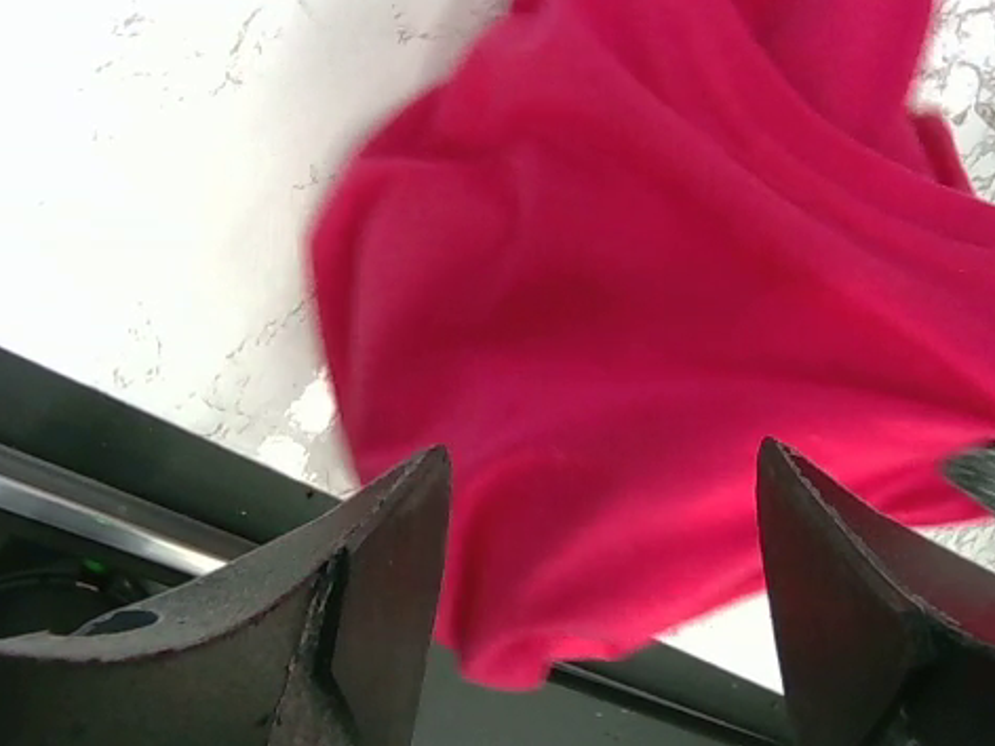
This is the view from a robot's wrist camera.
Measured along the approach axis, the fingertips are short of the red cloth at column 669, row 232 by 10.2 centimetres.
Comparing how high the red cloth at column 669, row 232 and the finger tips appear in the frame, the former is higher.
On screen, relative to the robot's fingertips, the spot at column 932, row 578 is lower.
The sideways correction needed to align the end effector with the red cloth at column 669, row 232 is 2.0 centimetres to the right.
